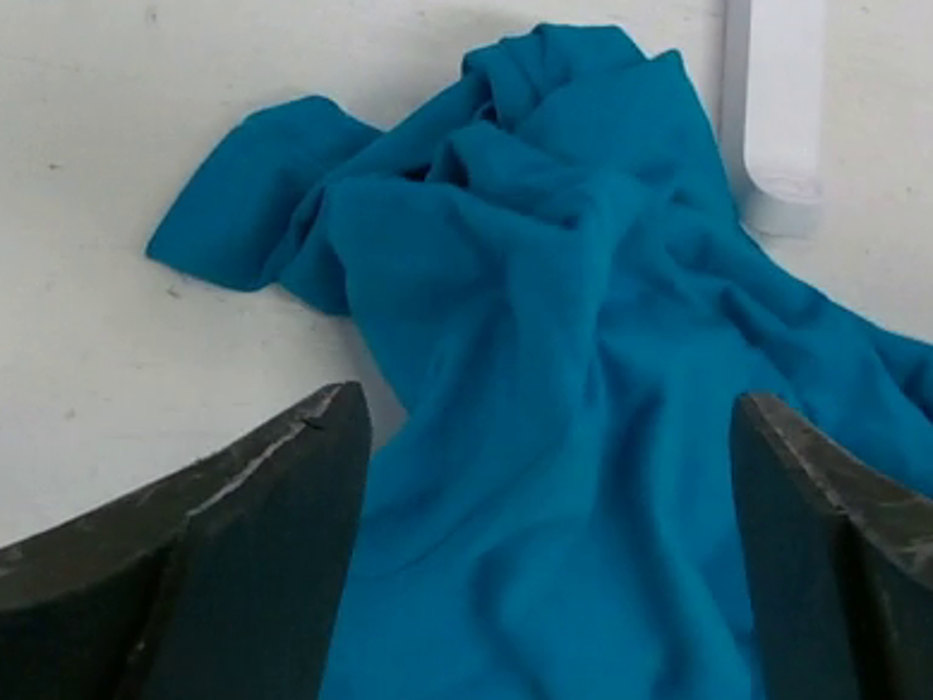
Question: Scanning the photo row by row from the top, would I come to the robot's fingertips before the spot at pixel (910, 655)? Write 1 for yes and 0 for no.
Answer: 1

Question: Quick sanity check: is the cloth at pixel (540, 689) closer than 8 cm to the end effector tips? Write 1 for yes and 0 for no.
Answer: 0

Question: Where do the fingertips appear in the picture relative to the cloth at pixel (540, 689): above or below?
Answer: above

